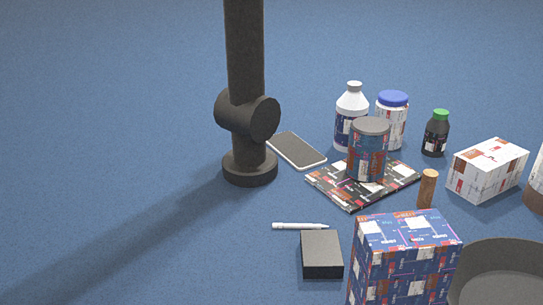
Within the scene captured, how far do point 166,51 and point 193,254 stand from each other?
111.0cm

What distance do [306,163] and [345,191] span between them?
0.398ft

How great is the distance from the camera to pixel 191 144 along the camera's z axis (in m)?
0.91

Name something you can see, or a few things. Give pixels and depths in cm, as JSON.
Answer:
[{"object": "bottle", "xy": [436, 134], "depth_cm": 81.8}, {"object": "book", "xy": [360, 192], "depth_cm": 73.0}, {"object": "pen", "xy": [299, 226], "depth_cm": 65.9}, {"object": "box", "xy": [321, 255], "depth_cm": 57.6}]

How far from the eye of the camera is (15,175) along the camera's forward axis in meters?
0.81

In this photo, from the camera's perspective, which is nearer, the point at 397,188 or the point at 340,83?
the point at 397,188

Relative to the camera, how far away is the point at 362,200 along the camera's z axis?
0.71 m

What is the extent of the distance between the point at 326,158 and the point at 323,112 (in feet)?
0.79

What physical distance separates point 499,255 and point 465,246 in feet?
0.20

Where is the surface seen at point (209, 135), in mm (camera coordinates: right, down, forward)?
(-148, -40, 947)

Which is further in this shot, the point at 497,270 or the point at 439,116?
the point at 439,116

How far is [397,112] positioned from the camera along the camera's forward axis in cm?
81.7

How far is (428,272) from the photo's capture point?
1.396ft

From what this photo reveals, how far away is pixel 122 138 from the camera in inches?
37.07

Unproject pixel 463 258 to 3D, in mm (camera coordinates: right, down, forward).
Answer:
(271, 150, 558)

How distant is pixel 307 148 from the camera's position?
0.87 meters

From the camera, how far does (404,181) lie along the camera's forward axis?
75.7cm

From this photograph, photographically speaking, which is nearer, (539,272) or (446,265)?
(446,265)
